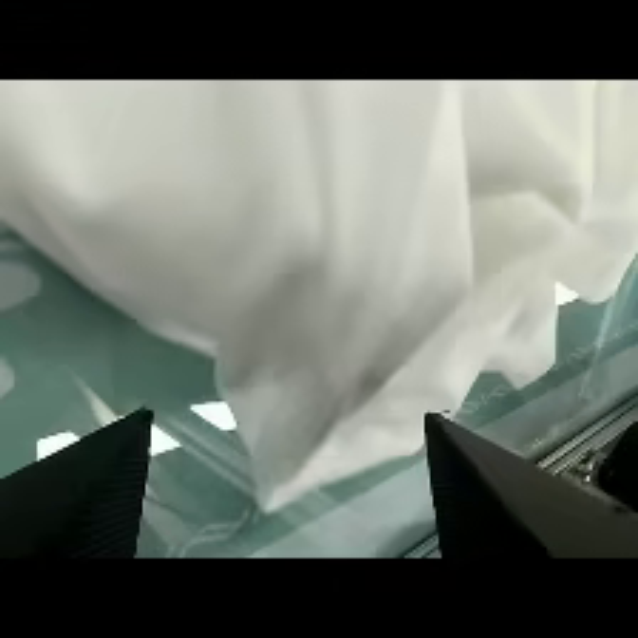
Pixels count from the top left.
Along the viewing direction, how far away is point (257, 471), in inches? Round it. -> Looks like 11in.
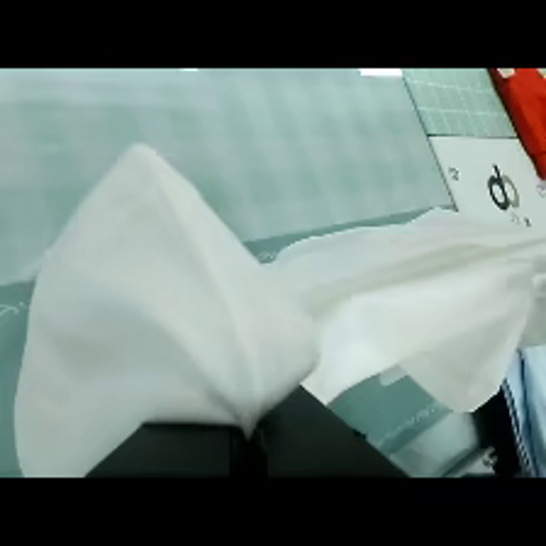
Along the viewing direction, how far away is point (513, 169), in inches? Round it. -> Looks like 44in.
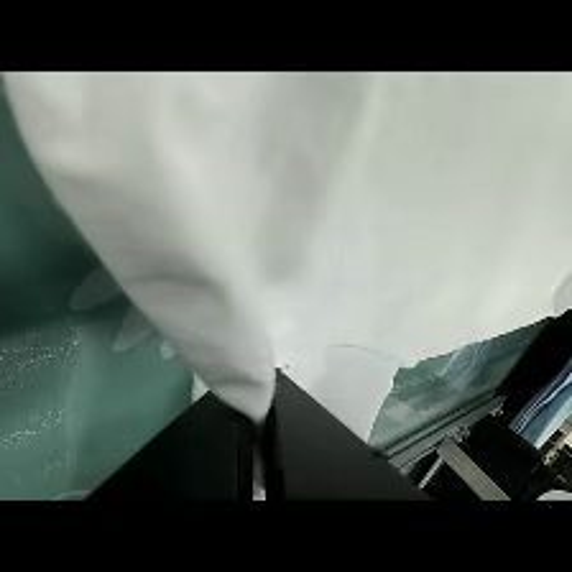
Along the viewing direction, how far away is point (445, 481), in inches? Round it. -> Looks like 25in.
